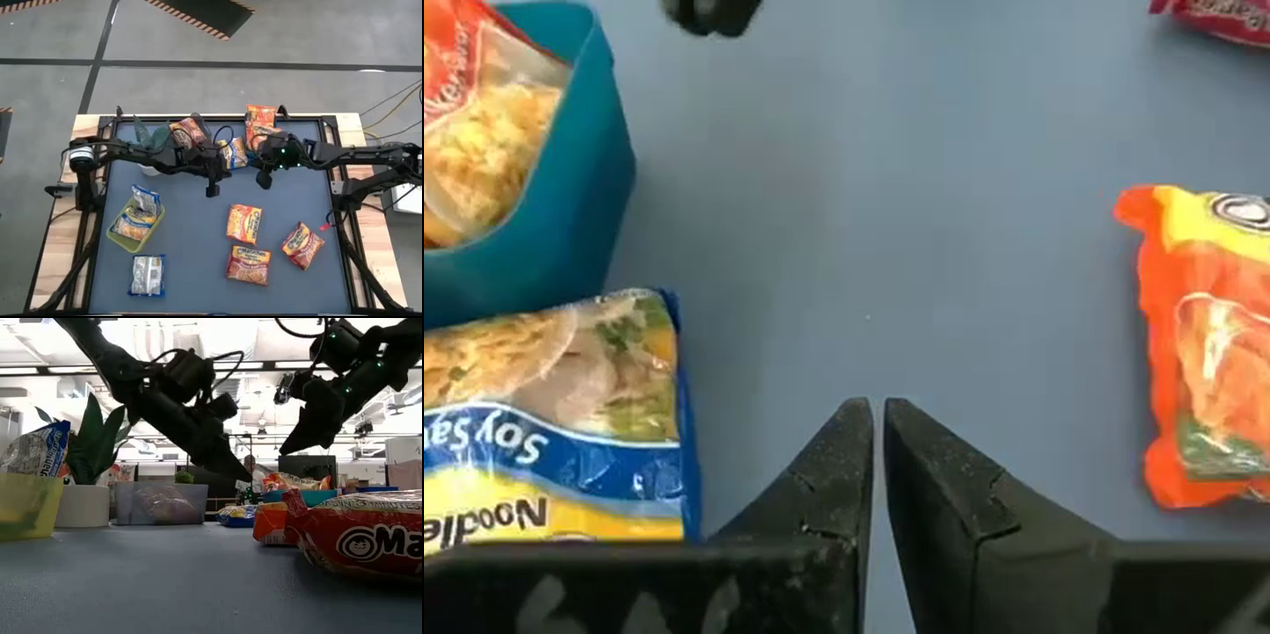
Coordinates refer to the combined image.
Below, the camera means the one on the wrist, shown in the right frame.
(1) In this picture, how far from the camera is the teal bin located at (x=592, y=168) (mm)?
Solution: 205 millimeters
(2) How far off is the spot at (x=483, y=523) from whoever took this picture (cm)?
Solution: 14.3 centimeters
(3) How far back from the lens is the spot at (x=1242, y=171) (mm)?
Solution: 243 millimeters
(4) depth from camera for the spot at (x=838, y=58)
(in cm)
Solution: 29.8 centimeters
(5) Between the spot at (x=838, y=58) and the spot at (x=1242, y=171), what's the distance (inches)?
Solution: 7.6 inches
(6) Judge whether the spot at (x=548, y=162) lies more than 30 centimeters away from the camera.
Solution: no
